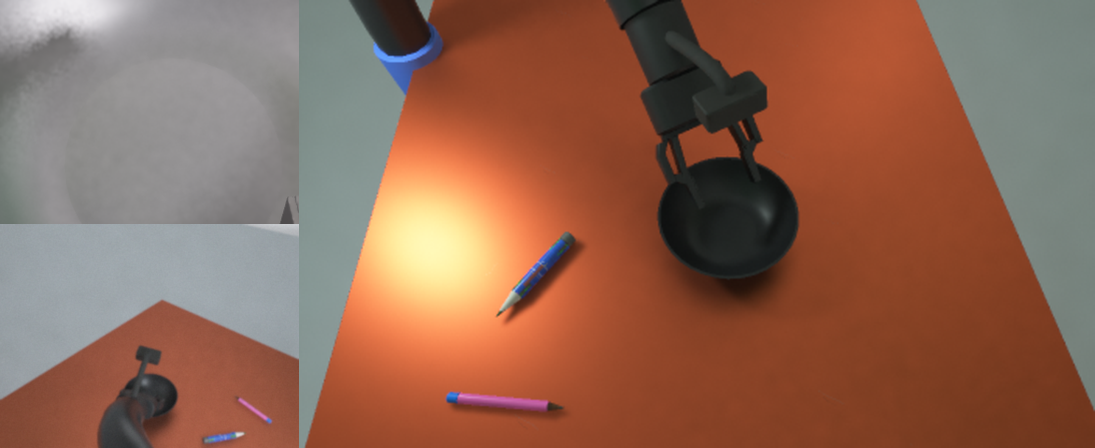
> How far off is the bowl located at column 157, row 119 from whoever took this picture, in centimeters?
18.2 cm
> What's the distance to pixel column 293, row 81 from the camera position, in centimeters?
18.1 cm
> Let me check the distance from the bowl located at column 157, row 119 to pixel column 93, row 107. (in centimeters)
2.0 cm
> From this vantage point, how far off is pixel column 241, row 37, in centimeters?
18.4 cm
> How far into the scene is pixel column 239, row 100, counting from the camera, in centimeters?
18.3 cm
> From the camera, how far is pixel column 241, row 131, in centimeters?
18.1 cm
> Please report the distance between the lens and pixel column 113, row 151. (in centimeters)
18.0 cm
